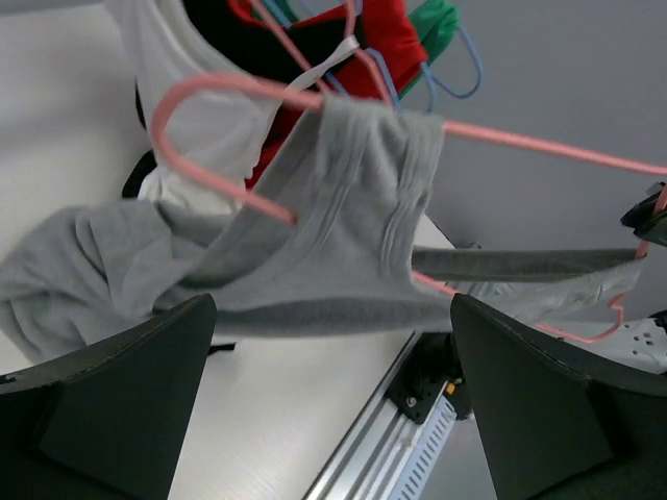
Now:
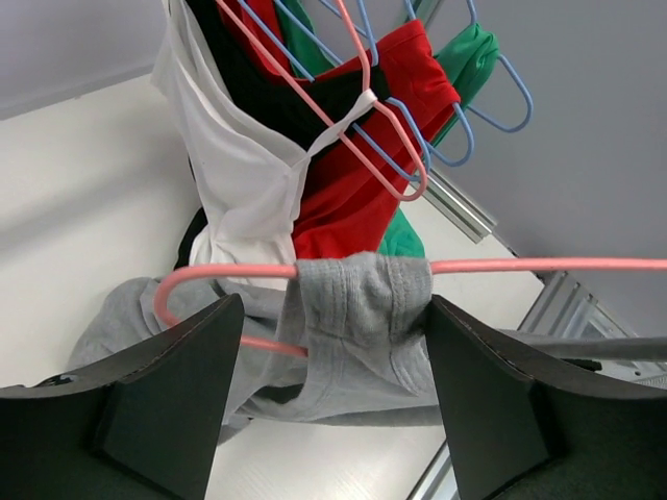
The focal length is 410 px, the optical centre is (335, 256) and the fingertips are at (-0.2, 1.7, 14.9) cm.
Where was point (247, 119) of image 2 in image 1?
[215, 58]
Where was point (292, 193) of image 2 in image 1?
[258, 136]
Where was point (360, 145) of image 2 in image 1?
[331, 93]
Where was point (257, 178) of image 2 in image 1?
[223, 119]
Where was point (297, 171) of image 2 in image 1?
[266, 114]
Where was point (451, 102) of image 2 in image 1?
[419, 61]
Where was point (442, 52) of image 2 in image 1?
[410, 17]
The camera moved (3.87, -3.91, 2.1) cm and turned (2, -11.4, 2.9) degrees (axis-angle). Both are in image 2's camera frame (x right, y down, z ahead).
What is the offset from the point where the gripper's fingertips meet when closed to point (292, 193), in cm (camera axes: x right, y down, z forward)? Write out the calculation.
In image 1: (258, 136)
Lens distortion: small
Without the rotation = (258, 136) rotated by (-2, 11.4, -2.9) degrees = (335, 155)
Parallax in x = 335 - 292 = 43 px
Pixels from centre = 335 - 335 = 0 px
Depth = (focal length * move right - pixels from centre * move ahead) / parallax = (410 * 3.87 - 0 * 2.1) / 43 = (1586.7 - 0) / 43 = 1586.7 / 43 = 36.9 cm
Right of the camera = (x - centre x) * depth / focal length = (292 - 335) * 36.9 / 410 = -3.9 cm
Down from the camera = (y - centre y) * depth / focal length = (193 - 256) * 36.9 / 410 = -5.7 cm
From the fingertips = (right, down, depth) - fingertips = (-3.9, -5.7, 36.9) - (-0.2, 1.7, 14.9) = (-3.7, -7.4, 22.0) cm
Would closing now pinch that exact spot? no
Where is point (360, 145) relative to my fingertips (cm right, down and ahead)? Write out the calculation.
In image 1: (331, 93)
Lens distortion: small
Without the rotation = (331, 93) rotated by (-2, 11.4, -2.9) degrees = (405, 105)
Parallax in x = 405 - 360 = 45 px
Pixels from centre = 405 - 335 = 70 px
Depth = (focal length * move right - pixels from centre * move ahead) / parallax = (410 * 3.87 - 70 * 2.1) / 45 = (1586.7 - 147) / 45 = 1439.7 / 45 = 32.0 cm
Right of the camera = (x - centre x) * depth / focal length = (360 - 335) * 32.0 / 410 = 2.0 cm
Down from the camera = (y - centre y) * depth / focal length = (145 - 256) * 32.0 / 410 = -8.7 cm
From the fingertips = (right, down, depth) - fingertips = (2.0, -8.7, 32.0) - (-0.2, 1.7, 14.9) = (2.2, -10.4, 17.1) cm
Would closing now pinch that exact spot? no
